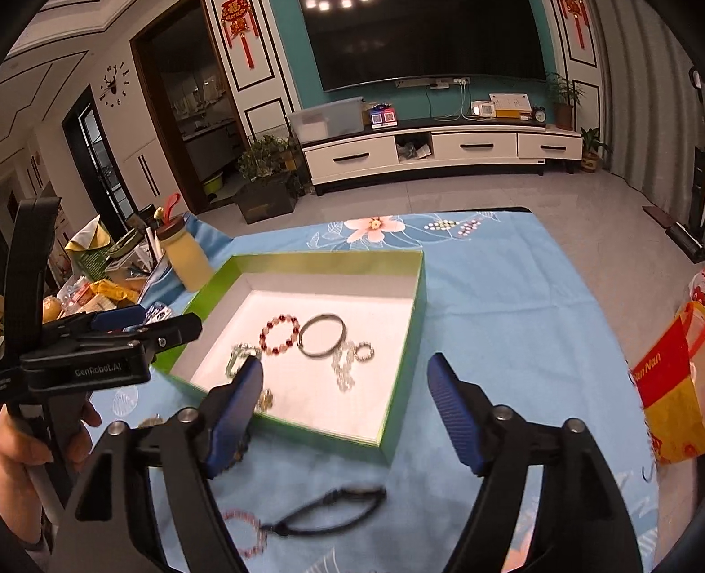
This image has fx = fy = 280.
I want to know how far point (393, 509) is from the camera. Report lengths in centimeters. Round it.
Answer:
roughly 17 cm
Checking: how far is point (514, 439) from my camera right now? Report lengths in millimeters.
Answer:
roughly 62 mm
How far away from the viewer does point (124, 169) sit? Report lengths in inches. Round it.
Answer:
roughly 81 in
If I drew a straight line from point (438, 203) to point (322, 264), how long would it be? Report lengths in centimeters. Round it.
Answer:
roughly 134 cm
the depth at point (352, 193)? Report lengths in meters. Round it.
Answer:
roughly 1.83 m
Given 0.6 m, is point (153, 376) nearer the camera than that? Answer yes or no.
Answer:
yes
